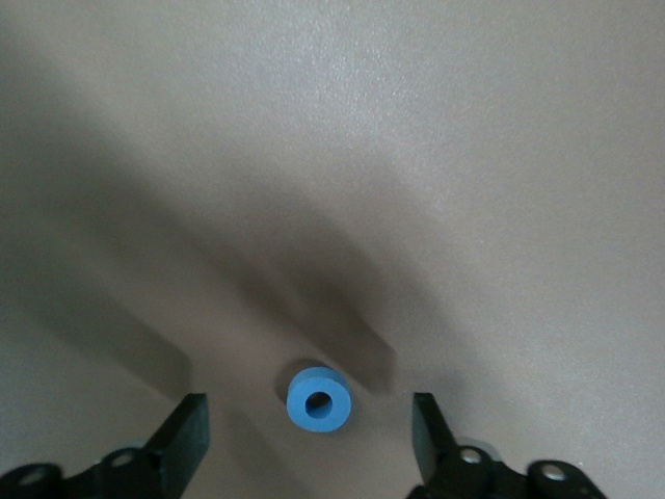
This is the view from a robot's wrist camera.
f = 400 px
Does point column 642, row 385 lie beyond 9 cm of the camera? Answer: yes
In terms of distance to the camera, which is greater: point column 536, row 448 or point column 10, row 207? Answer: point column 536, row 448
Estimate depth: point column 534, row 180. Use centimeters. Answer: 14 cm
How far back from the lens is point column 604, row 316, in centimeters? Answer: 16 cm
How far does point column 619, row 224 lie from the point of view of this shot, in centimeters? Answer: 15 cm
Is it more than 12 cm from the camera to point column 597, row 383? Answer: yes
